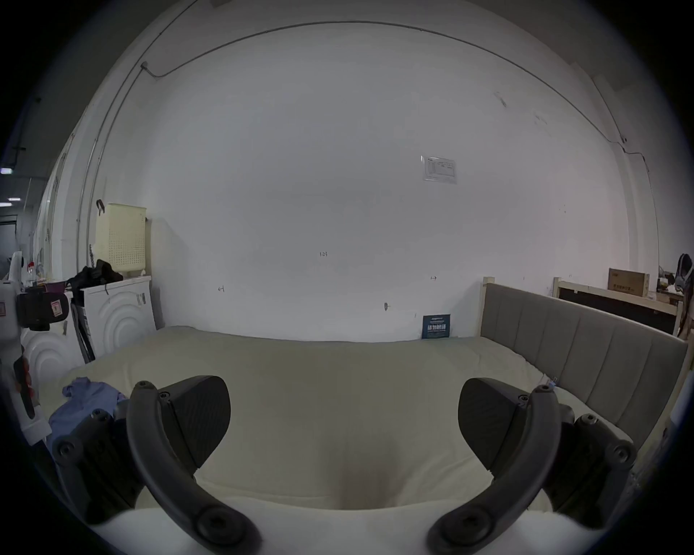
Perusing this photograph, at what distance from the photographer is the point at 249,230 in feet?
3.522

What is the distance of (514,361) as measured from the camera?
62.7cm

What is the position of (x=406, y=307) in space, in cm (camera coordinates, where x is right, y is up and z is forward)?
(33.0, -16.5, 111.6)

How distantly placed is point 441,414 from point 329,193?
3.602 feet

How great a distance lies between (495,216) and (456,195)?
31.9 centimetres

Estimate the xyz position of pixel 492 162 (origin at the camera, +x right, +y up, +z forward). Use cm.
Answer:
(97.8, 78.1, 101.2)

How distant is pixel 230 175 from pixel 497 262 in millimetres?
1763

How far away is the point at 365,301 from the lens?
1113mm

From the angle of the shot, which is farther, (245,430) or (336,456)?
(245,430)

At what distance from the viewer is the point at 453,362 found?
78.2cm

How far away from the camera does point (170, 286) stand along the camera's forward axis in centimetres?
111.5

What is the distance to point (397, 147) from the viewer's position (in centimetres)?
101.7

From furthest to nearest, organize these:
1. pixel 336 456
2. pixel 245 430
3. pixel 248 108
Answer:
pixel 248 108 > pixel 245 430 > pixel 336 456

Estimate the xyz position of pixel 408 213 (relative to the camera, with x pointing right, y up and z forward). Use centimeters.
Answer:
(33.8, 35.3, 106.4)

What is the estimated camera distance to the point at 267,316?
44.19 inches

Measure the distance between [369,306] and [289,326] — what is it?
468 millimetres

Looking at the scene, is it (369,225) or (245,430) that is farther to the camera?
(369,225)

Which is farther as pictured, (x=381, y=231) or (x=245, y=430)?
(x=381, y=231)

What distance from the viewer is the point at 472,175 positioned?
1029 millimetres

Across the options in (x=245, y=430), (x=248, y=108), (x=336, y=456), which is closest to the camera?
(x=336, y=456)

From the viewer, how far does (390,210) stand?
1063 mm

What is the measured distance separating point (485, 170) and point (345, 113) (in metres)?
0.962

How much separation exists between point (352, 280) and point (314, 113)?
3.470ft
